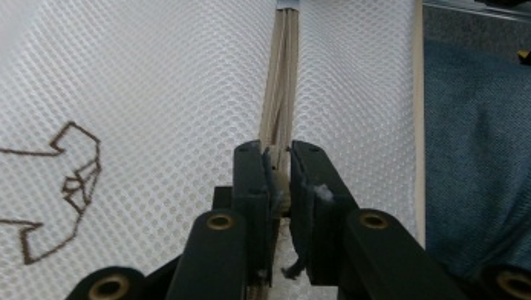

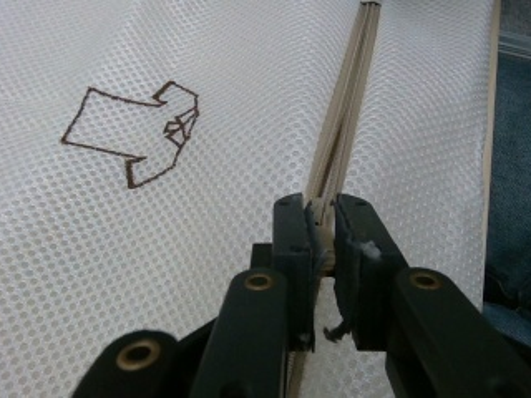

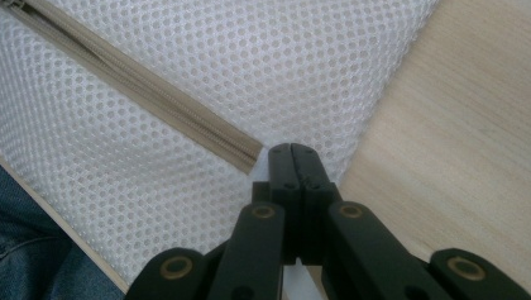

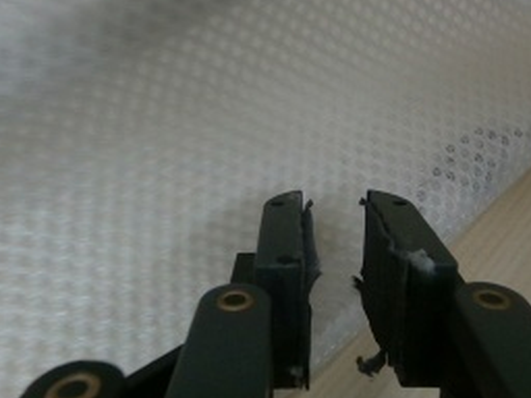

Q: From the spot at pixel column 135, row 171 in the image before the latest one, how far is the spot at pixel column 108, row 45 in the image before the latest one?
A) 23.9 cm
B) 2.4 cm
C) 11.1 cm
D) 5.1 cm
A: D)
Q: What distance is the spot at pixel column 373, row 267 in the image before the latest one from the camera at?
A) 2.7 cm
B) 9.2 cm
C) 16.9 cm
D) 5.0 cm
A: D)
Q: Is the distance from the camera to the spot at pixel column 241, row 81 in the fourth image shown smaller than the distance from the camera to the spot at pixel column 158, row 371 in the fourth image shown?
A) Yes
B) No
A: B)
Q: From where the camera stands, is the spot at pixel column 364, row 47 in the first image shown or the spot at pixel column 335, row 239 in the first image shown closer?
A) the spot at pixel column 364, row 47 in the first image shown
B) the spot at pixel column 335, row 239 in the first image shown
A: B)
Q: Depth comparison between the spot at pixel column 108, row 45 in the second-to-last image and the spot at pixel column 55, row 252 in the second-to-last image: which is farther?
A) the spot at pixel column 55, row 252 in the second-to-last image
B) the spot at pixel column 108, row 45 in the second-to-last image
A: A)
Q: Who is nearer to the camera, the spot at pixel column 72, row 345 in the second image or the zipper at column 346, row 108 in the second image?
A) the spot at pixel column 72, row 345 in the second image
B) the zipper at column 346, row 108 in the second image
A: A)
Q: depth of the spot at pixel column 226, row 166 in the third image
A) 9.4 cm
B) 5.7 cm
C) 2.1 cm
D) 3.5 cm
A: A)
